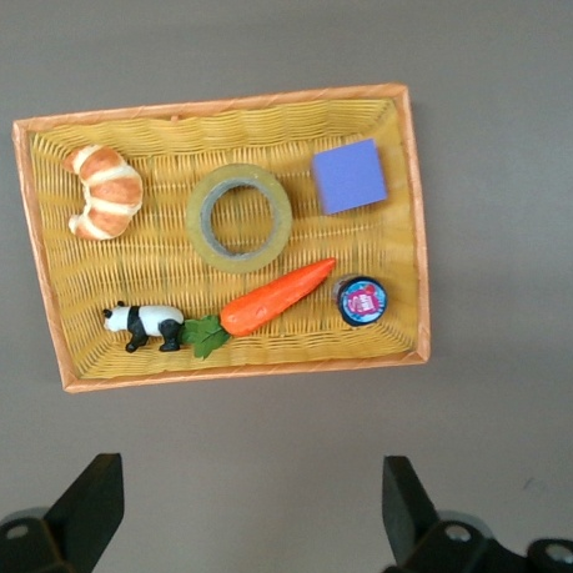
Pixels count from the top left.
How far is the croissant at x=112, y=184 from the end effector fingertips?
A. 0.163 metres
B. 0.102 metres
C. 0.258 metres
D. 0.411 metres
D
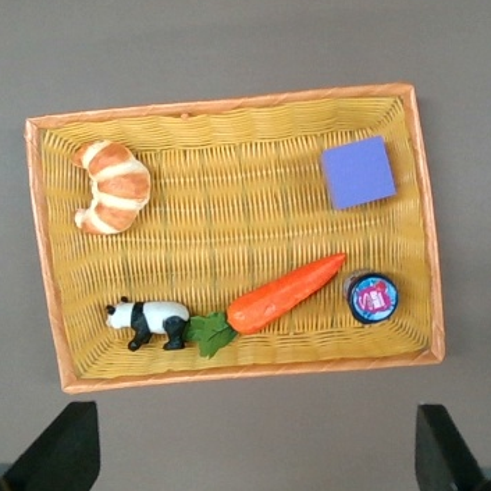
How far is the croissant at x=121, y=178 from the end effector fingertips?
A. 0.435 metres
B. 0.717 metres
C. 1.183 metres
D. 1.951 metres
A
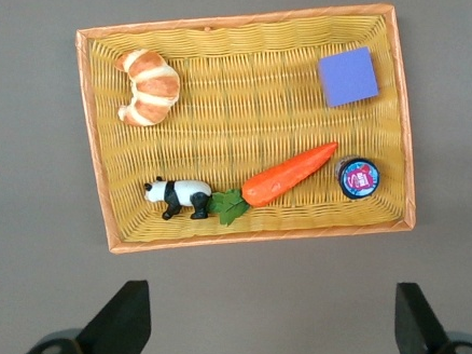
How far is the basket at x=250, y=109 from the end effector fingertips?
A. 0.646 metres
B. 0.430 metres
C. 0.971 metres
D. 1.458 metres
B
